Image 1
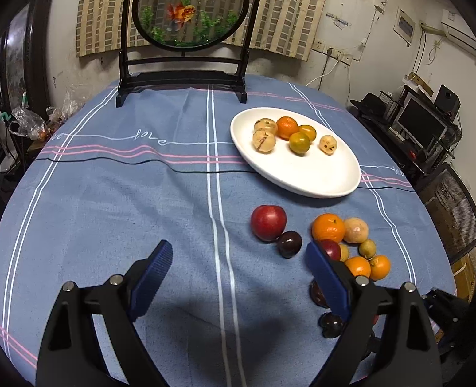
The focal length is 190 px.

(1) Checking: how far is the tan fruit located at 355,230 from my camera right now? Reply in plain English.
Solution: Its depth is about 21 centimetres.
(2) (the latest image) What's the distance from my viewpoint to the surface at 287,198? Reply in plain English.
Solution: 27 centimetres from the camera.
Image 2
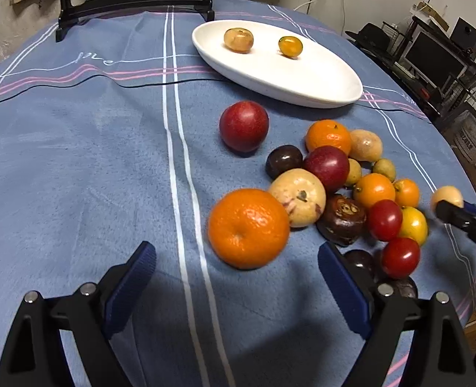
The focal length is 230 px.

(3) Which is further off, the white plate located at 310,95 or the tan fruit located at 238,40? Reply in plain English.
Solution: The tan fruit, it's more distant.
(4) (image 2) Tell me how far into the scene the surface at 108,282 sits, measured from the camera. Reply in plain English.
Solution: Roughly 7 centimetres from the viewpoint.
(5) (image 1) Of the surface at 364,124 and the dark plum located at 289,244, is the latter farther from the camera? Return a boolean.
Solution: False
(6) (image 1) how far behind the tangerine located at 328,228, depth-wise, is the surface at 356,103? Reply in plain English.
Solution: 84 centimetres more distance.
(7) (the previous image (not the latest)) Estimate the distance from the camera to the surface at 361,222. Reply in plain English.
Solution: 22 centimetres.
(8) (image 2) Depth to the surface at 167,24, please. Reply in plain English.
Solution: I'd estimate 33 centimetres.
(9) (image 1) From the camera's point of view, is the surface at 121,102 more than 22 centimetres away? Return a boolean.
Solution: True
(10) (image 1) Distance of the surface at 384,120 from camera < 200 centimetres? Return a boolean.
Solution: True
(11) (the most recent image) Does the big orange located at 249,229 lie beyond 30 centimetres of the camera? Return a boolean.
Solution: False
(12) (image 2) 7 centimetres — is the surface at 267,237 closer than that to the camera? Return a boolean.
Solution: False
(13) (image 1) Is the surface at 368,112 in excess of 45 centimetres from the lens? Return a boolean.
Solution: True
